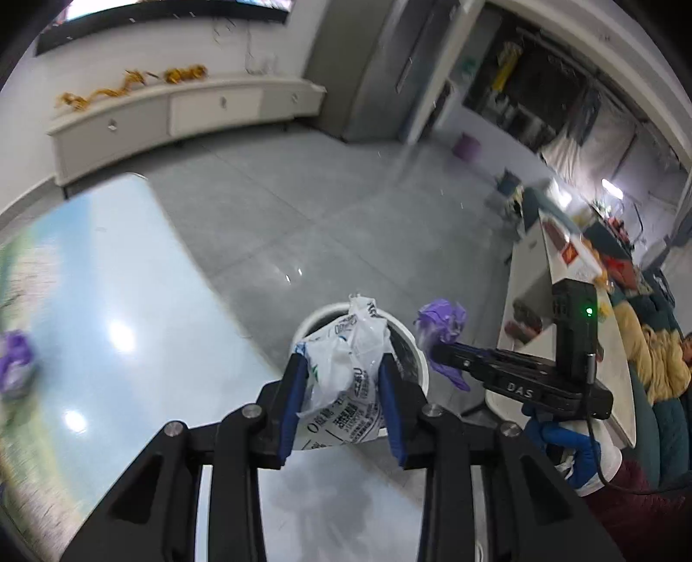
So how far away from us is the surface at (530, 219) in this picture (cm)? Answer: approximately 158.0 cm
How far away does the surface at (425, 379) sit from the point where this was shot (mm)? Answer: approximately 440 mm
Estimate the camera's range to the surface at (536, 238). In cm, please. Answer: approximately 102.2 cm
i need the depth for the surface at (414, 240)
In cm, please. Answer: approximately 121.1 cm
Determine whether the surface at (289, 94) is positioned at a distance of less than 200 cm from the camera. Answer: yes
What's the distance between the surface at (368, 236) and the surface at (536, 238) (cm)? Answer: approximately 83.5 cm
